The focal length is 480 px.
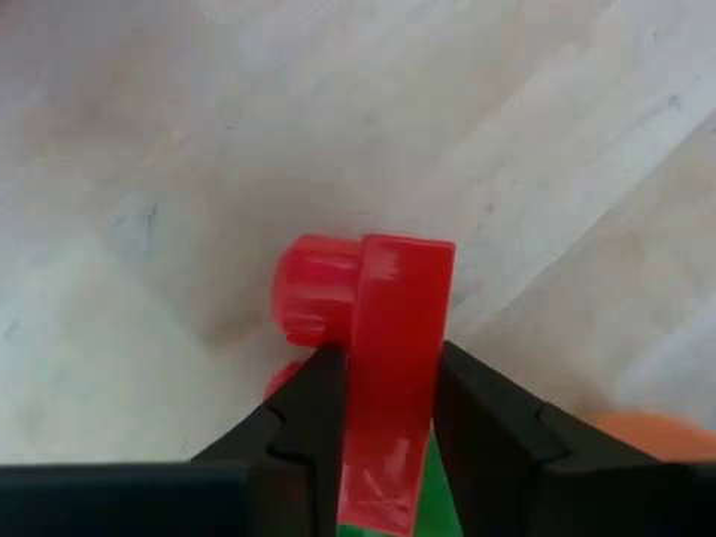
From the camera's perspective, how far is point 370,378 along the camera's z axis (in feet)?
0.317

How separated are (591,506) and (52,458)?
123 mm

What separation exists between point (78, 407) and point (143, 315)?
28mm

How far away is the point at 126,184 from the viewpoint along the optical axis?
0.372 ft

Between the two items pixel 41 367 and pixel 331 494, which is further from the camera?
pixel 41 367

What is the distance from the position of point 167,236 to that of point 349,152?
0.051 m

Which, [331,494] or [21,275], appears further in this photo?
[21,275]

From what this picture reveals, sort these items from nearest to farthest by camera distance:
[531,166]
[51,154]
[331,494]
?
1. [331,494]
2. [51,154]
3. [531,166]

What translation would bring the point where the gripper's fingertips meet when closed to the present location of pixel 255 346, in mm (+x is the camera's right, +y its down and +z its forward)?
(-32, 0, 16)

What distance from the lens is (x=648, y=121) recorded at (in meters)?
0.146

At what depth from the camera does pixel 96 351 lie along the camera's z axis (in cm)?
11.6

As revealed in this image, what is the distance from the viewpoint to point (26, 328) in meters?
0.112

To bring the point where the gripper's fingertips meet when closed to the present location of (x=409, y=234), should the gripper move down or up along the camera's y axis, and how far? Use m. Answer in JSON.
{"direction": "up", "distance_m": 0.029}

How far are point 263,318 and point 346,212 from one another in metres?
0.035

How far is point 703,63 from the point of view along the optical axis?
0.485ft

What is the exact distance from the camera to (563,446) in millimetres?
62

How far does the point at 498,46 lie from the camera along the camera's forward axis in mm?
132

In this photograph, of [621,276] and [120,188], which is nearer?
[120,188]

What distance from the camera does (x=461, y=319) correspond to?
0.457 feet

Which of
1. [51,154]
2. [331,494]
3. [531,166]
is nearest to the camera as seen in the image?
[331,494]

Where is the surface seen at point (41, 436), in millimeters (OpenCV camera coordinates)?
(-79, 42, 115)

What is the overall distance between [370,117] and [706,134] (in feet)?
0.349

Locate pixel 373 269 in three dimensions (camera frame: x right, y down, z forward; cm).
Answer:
(0.3, 0.0, 9.4)

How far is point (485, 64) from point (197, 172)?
0.267ft

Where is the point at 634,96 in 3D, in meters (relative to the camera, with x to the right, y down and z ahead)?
(0.081, -0.050, 0.144)

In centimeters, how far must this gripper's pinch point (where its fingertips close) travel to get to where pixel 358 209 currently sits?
4.0

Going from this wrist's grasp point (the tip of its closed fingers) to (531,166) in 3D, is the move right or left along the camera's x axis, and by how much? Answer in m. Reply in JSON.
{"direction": "right", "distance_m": 0.044}
